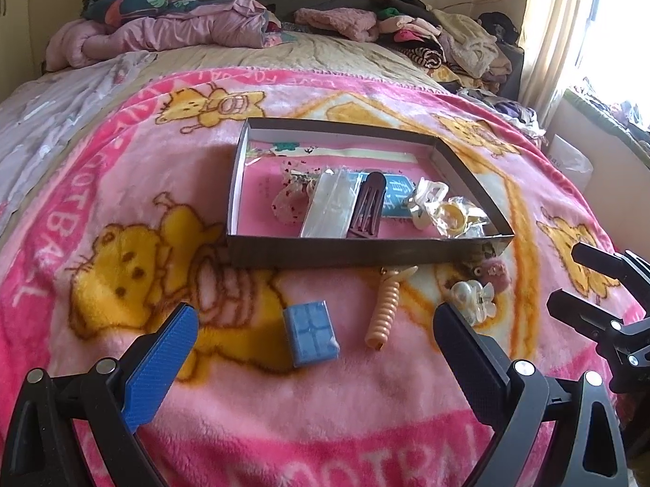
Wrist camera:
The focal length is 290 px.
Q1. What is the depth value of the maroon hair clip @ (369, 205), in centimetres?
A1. 31.1 centimetres.

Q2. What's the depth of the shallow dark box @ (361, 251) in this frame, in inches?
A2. 9.7 inches.

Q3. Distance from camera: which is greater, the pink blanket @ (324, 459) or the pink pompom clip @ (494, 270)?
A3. The pink pompom clip.

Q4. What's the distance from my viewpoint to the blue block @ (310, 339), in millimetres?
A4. 187 millimetres.

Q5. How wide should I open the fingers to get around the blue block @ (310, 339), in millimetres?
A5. 32 millimetres.

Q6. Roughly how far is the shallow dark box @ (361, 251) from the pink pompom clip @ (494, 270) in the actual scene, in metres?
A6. 0.140 metres.

